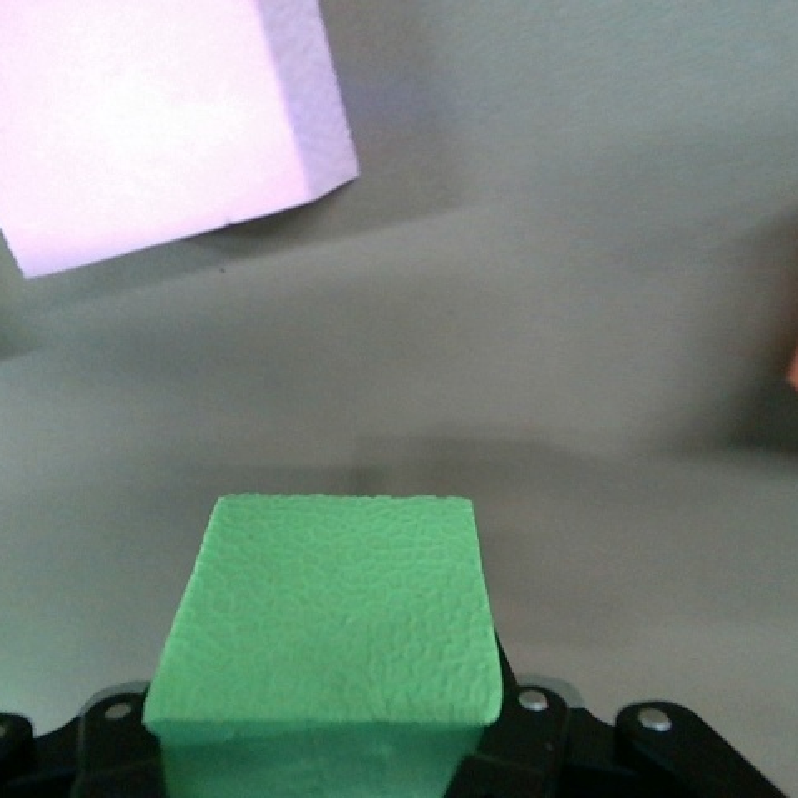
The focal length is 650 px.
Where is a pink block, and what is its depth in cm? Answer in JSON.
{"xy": [122, 125], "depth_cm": 11.1}
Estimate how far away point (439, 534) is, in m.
0.141
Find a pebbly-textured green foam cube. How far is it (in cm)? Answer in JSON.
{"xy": [333, 610], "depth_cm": 12.2}
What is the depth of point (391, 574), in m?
0.130
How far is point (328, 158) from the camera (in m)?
0.135
